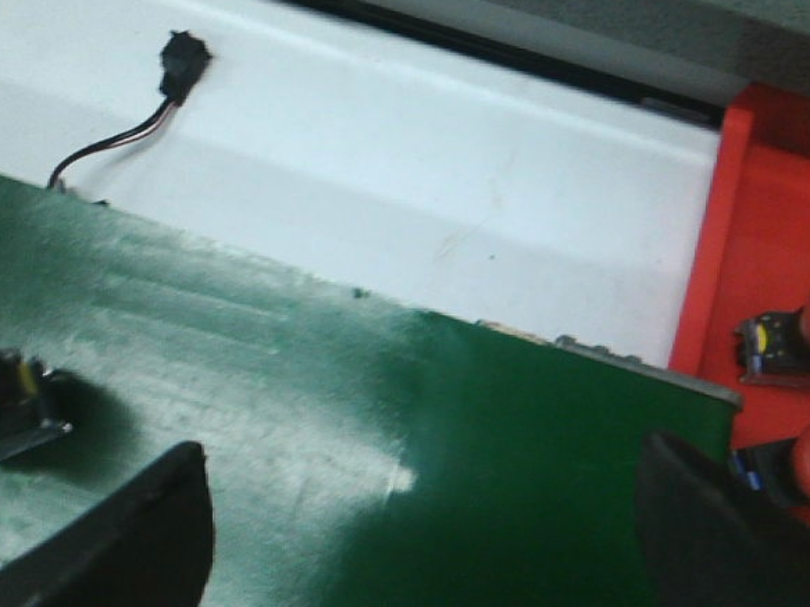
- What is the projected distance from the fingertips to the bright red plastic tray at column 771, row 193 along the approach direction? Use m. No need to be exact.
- The forward distance from the fingertips along the gripper's pointing direction to the bright red plastic tray at column 771, row 193 is 0.28 meters.
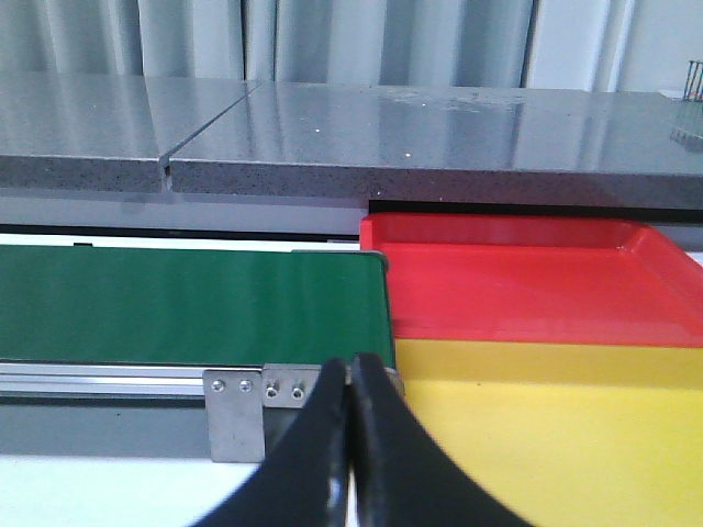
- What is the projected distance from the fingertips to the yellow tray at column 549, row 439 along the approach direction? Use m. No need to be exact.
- The forward distance from the fingertips along the gripper's pointing direction to the yellow tray at column 549, row 439 is 0.19 meters.
